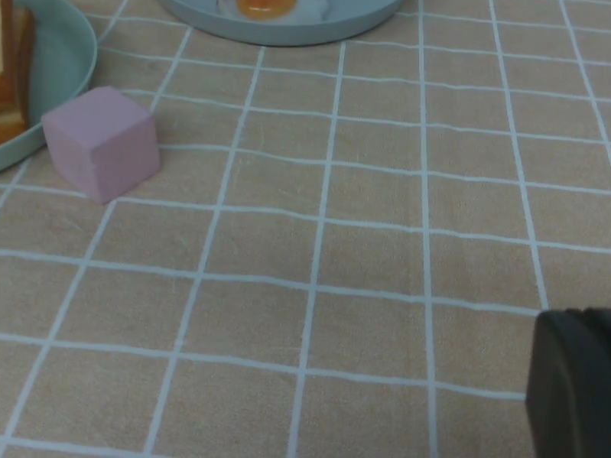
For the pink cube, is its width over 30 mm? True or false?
True.
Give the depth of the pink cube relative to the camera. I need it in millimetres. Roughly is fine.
300 mm.
